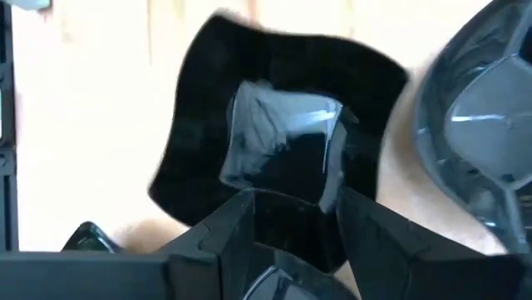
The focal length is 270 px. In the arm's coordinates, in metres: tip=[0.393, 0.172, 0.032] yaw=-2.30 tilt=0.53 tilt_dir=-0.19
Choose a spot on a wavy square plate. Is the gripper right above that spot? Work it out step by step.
Wavy square plate: pixel (278, 142)
Where the gripper would land: (303, 192)
Error right in the picture ~ -0.013 m
Error up in the picture ~ 0.026 m
Picture right, in the arm's axes = (cos(yaw), sin(yaw)) = (cos(-2.30), sin(-2.30)) = (-0.666, -0.746)
Picture up, in the arm's axes = (-sin(yaw), cos(yaw)) = (0.746, -0.666)
Move = error right * picture right + error up * picture up = -0.013 * (-0.666, -0.746) + 0.026 * (0.746, -0.666) = (0.028, -0.008) m
New position = tip + move = (0.393, 0.172) + (0.028, -0.008) = (0.421, 0.164) m
Distance to move = sqrt(0.028**2 + (-0.008)**2) = 0.029 m
Lined up (within 0.02 m)? 0.029 >= 0.02, so no
